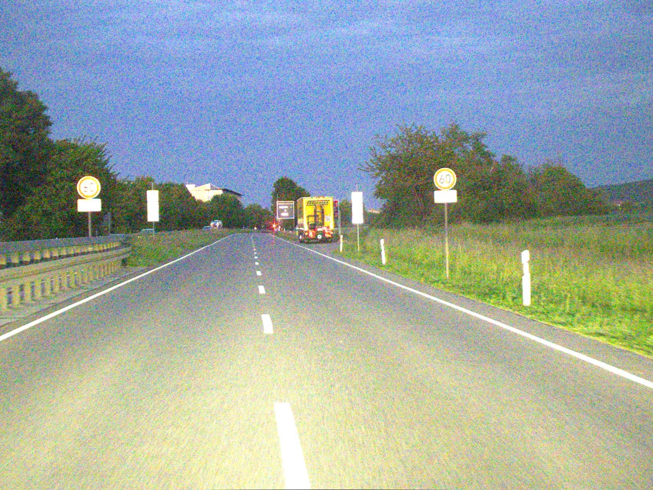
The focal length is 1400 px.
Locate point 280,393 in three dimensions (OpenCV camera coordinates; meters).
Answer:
(-0.41, 1.34, 12.71)

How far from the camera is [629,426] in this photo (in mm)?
10743

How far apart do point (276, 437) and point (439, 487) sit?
2117mm

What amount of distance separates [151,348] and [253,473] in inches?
337

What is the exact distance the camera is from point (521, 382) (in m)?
13.7

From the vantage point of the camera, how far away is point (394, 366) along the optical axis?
15075 mm

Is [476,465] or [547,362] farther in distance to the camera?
[547,362]

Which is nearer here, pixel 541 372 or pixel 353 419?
pixel 353 419

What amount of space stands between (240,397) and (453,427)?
253 cm

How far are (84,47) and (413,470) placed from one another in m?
30.2

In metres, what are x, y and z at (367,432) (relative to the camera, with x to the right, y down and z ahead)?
(0.30, 1.37, 10.31)

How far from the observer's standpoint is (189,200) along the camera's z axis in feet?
252

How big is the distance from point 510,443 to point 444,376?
4.30 m

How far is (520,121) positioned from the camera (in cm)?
3785

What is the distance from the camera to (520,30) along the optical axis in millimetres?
37711

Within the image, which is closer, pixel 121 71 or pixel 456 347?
pixel 456 347

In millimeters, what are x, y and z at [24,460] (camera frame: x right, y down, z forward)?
(-1942, 1377, 8990)

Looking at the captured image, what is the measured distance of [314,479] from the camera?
8.39 m

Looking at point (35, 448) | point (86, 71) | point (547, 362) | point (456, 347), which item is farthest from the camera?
point (86, 71)

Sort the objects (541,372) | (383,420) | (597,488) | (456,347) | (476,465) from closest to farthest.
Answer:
(597,488) → (476,465) → (383,420) → (541,372) → (456,347)

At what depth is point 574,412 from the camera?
37.5 feet

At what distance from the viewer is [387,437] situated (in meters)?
10.1

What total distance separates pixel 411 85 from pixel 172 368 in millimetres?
24194
